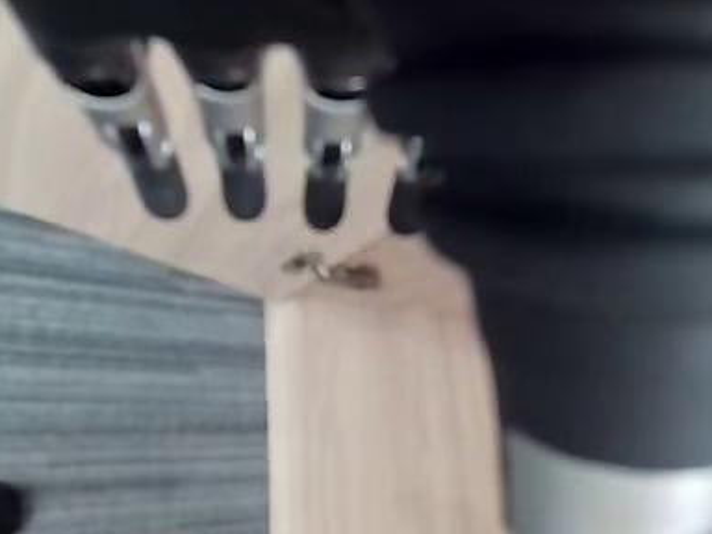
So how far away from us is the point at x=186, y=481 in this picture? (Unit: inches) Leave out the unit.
22.9
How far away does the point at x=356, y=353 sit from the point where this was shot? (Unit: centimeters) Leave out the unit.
67.2
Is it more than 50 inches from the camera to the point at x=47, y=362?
no
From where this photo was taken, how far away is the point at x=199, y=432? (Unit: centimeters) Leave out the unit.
60.6
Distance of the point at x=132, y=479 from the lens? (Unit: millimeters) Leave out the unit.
554
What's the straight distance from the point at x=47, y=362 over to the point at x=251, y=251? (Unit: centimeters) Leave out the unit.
23.8
